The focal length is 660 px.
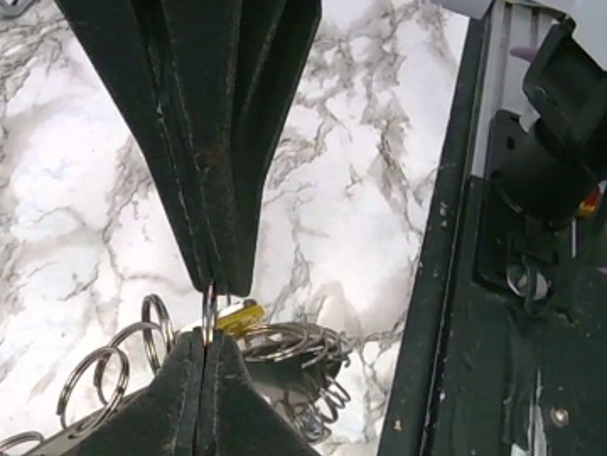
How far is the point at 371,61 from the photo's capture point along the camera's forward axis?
60.6 cm

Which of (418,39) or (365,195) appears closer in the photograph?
(365,195)

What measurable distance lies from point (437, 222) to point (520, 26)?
319mm

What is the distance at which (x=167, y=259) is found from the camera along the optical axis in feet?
1.336

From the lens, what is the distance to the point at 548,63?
17.53 inches

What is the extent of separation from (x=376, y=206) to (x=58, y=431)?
0.273 metres

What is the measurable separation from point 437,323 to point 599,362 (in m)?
0.111

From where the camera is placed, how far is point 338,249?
453mm

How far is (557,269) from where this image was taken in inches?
19.36

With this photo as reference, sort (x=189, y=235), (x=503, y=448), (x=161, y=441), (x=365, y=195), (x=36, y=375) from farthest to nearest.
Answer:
1. (x=365, y=195)
2. (x=503, y=448)
3. (x=36, y=375)
4. (x=189, y=235)
5. (x=161, y=441)

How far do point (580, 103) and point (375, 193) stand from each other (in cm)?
14.6

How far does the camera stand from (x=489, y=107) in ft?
1.996

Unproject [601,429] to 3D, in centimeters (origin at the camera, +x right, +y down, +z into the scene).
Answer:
(18.3, 12.5, 41.9)

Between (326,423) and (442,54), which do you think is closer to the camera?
(326,423)

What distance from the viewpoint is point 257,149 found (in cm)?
15.9

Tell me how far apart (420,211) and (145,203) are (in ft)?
0.662

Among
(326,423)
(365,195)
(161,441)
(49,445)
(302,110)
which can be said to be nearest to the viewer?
(161,441)

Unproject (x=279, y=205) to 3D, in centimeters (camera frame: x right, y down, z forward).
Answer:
(-1.8, -1.5, 46.3)

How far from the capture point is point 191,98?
0.128 m

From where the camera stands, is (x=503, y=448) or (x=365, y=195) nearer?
(x=503, y=448)

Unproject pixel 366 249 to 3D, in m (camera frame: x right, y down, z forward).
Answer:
(0.042, 0.015, 0.461)

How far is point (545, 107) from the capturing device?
0.455 metres

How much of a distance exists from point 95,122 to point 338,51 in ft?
0.784
